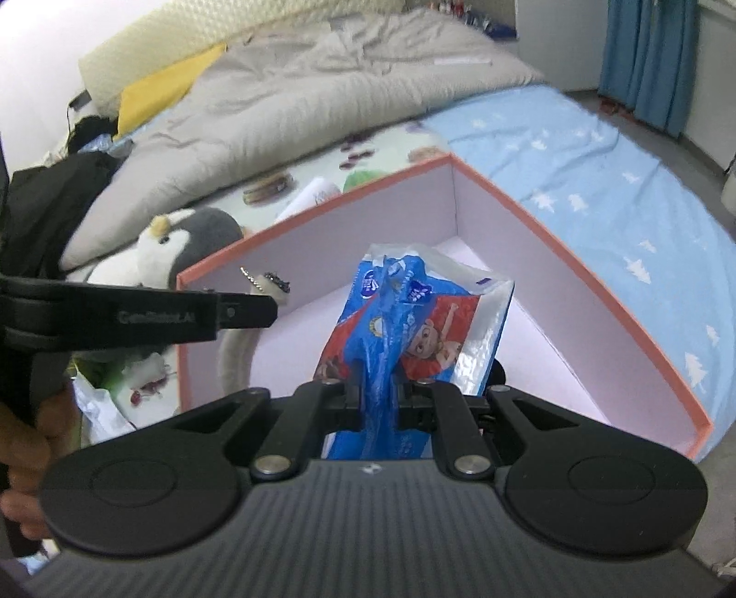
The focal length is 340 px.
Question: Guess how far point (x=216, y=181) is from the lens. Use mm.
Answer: about 549 mm

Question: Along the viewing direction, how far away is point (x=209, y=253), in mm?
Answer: about 368 mm

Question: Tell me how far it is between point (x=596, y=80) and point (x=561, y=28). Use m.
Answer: about 0.524 m

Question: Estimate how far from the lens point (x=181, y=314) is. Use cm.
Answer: about 11.1 cm

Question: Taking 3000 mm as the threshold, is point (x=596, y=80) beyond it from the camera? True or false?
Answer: false

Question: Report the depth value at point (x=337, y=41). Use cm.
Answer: about 83.1 cm

